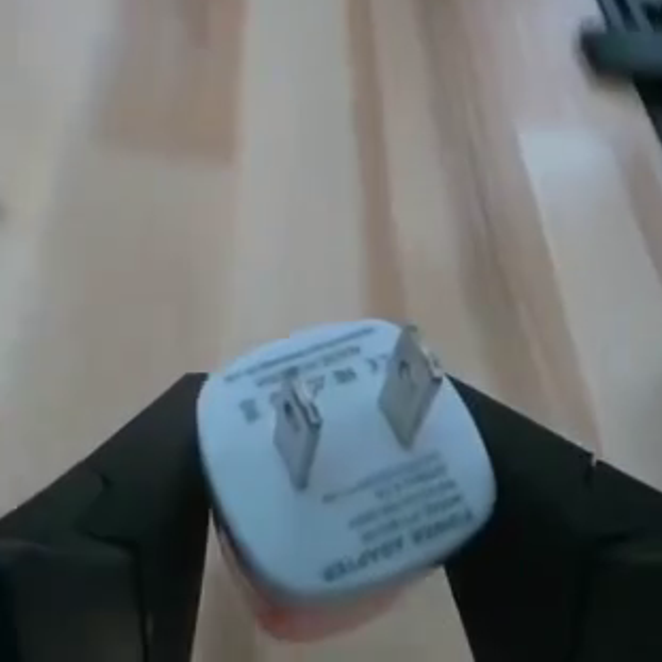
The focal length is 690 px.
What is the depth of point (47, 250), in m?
0.161
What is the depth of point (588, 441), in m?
0.160
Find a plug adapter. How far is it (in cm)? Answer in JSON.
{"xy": [343, 460], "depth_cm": 7.4}
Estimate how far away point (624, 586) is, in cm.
5.5
